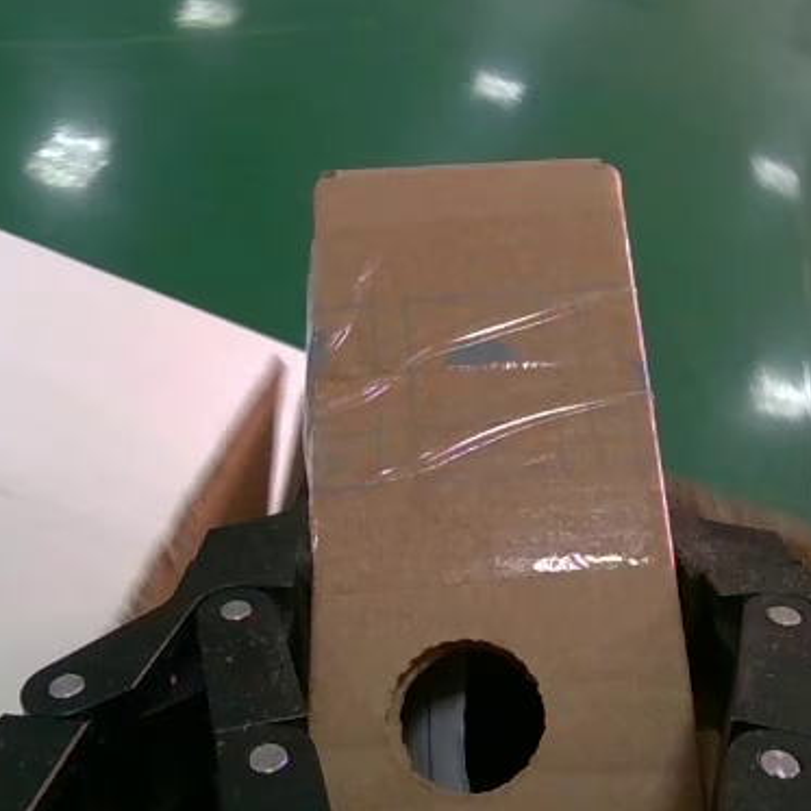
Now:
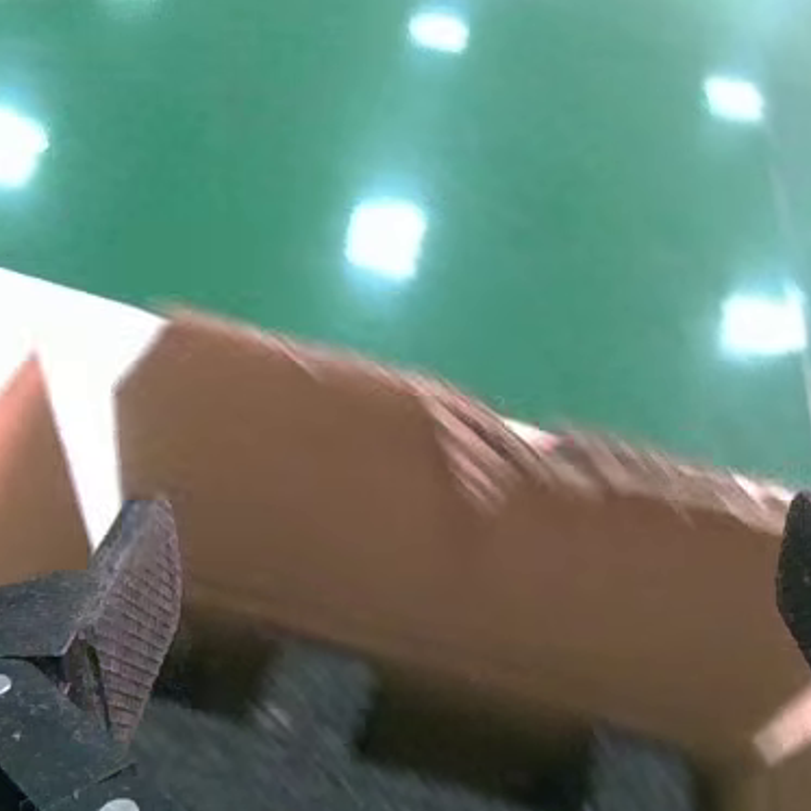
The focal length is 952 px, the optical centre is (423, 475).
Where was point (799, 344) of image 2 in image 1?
[810, 417]
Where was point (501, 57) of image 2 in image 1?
[557, 117]
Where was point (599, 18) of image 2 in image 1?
[655, 93]
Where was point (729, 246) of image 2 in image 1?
[754, 316]
